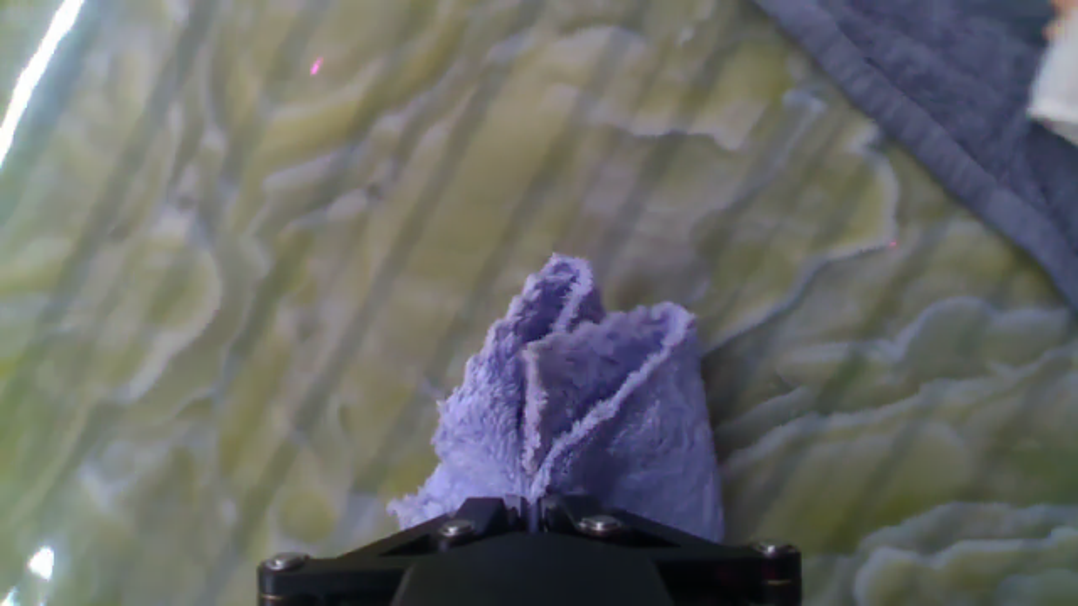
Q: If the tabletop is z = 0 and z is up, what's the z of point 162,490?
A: Relative to the tabletop, the height of point 162,490 is 0 mm.
